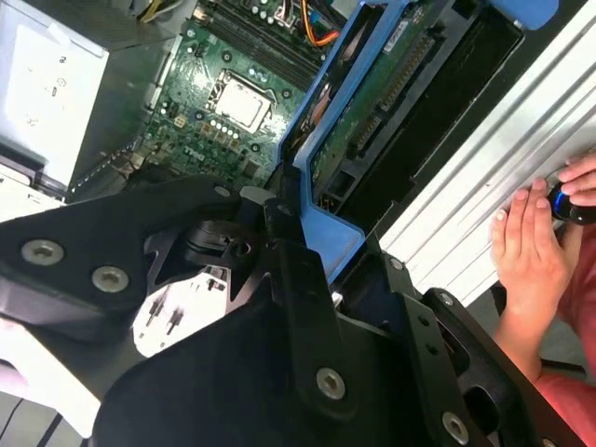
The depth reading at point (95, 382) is 0.06 m.
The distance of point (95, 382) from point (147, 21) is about 0.41 m.
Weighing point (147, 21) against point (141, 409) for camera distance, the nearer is point (141, 409).
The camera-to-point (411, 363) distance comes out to 0.08 m.
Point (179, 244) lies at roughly 0.10 m from the camera.
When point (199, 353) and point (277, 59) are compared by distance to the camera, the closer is point (199, 353).
